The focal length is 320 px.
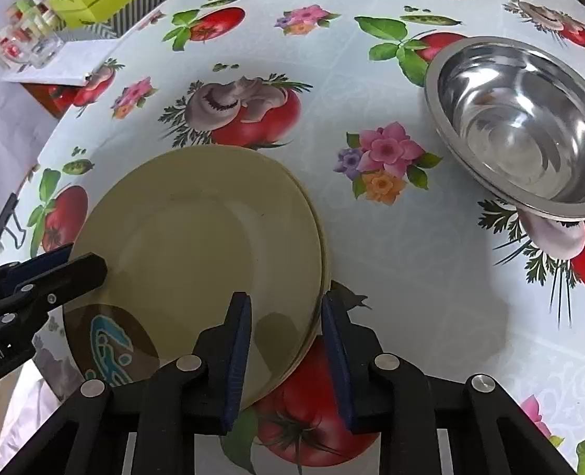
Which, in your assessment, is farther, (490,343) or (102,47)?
(102,47)

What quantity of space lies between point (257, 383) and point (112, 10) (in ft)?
1.749

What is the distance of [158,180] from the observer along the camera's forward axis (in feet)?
0.523

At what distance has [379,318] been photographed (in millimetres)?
147

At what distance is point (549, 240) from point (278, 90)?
0.206 metres

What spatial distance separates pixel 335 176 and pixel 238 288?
0.086m

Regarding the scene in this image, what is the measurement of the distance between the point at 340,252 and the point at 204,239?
0.068 m

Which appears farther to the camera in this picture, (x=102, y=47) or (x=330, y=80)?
(x=102, y=47)

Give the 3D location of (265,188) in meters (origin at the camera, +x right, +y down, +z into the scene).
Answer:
(-0.012, -0.022, 0.144)

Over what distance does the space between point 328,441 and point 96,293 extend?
5.54 inches

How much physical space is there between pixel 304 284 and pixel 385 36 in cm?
21.8

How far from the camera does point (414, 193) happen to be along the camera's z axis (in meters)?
0.166

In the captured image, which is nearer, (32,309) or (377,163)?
(32,309)

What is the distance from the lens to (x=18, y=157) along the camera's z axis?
0.762m

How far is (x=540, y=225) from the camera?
140mm

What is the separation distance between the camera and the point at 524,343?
0.123 m

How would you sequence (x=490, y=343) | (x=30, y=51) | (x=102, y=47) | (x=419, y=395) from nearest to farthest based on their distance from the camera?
(x=419, y=395), (x=490, y=343), (x=102, y=47), (x=30, y=51)

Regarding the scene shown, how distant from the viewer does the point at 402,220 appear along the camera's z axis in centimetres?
16.2

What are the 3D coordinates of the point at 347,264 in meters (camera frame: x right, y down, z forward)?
(0.028, 0.014, 0.161)

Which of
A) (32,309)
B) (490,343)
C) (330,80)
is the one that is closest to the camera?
(32,309)

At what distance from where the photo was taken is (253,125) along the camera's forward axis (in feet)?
0.692

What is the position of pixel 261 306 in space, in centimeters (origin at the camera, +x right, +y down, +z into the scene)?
(-1.3, 2.9, 13.4)

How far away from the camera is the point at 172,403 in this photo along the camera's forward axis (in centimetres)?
6.2
